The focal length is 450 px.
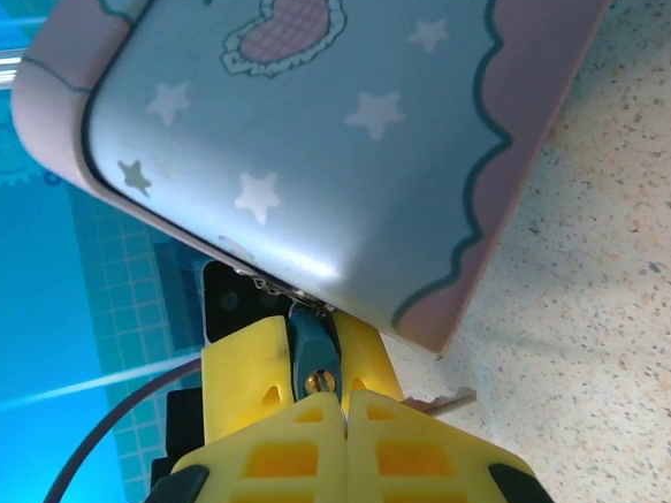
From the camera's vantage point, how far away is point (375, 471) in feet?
0.205

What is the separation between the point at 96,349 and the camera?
689 millimetres

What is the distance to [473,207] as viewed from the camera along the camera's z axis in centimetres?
4.9

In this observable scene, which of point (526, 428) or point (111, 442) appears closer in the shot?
point (526, 428)

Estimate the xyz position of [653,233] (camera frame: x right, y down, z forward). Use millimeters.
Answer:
(123, -7, 171)

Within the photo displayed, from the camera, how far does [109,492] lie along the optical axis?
672 mm

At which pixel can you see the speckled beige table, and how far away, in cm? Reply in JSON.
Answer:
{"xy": [626, 254], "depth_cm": 18.5}

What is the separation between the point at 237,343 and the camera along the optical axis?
12.7 cm

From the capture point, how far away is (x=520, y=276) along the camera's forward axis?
264 millimetres

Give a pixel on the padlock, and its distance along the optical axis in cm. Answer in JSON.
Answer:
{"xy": [311, 350], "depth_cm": 11.1}

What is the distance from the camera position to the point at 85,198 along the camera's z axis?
70.8cm

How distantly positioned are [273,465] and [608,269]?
182 mm

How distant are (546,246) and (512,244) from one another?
0.102 ft

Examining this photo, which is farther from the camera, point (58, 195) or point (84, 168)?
point (58, 195)

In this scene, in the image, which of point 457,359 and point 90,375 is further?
point 90,375

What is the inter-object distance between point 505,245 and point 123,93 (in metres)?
0.251

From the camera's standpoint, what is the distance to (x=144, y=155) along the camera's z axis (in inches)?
2.37

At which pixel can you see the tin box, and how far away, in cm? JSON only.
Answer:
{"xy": [351, 139], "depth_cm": 5.1}

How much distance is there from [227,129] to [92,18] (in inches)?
1.05

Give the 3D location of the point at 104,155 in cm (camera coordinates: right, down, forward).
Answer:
(-3.2, -1.3, 6.3)
